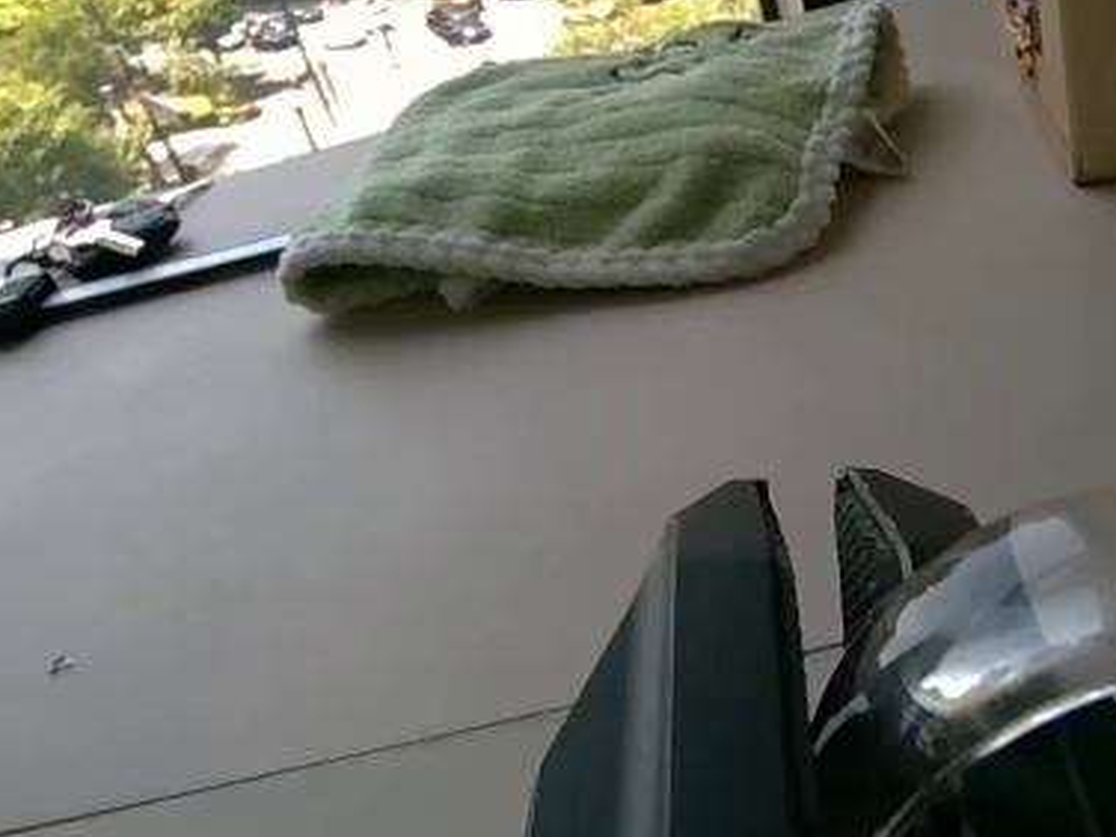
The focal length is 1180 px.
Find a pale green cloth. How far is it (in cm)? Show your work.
Position in the image: (681, 161)
Endpoints: (334, 210), (883, 129)
Size in the image = √((883 - 334)² + (210 - 129)²) = 555 px
Actual size ≈ 19.1 cm
Depth = focal length · actual size / size in the image = 1180 · 19.1 / 555 = 40.6 cm
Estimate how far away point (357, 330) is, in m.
0.396
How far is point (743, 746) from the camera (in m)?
0.064
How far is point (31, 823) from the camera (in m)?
0.231
